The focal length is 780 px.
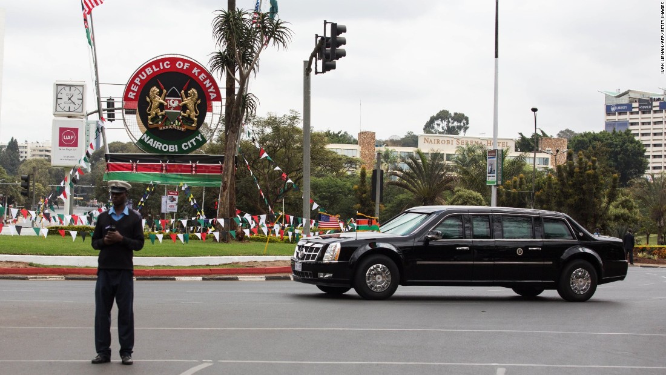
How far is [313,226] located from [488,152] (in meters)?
9.63

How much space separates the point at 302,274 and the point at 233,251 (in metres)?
11.7

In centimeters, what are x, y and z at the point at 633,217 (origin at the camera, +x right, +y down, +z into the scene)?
(1748, 172, 4509)

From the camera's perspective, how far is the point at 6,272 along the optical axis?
1961 cm

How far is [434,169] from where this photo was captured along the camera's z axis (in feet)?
149

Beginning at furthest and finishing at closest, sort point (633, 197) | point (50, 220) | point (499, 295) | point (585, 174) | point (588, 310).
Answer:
1. point (633, 197)
2. point (585, 174)
3. point (50, 220)
4. point (499, 295)
5. point (588, 310)

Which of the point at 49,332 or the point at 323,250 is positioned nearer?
the point at 49,332

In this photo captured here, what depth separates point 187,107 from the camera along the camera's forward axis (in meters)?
31.6

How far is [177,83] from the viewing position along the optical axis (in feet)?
104

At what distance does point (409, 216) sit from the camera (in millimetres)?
14664

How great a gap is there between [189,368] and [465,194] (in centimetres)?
3888

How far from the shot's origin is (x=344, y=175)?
7550 centimetres

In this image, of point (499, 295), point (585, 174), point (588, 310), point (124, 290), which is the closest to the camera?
point (124, 290)

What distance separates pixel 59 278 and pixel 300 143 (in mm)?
43223

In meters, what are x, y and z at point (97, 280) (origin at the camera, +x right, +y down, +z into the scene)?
(-2.24, 0.89, 7.39)

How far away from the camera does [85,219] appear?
29.7m

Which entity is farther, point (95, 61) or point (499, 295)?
point (95, 61)

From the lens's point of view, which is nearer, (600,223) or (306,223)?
(306,223)

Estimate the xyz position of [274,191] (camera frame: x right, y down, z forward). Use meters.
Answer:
(-4.54, 0.28, 60.31)

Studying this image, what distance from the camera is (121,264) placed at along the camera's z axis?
7445 mm

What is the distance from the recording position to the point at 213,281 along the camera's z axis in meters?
19.2

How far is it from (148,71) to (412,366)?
1028 inches

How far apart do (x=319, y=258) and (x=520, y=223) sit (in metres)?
3.79
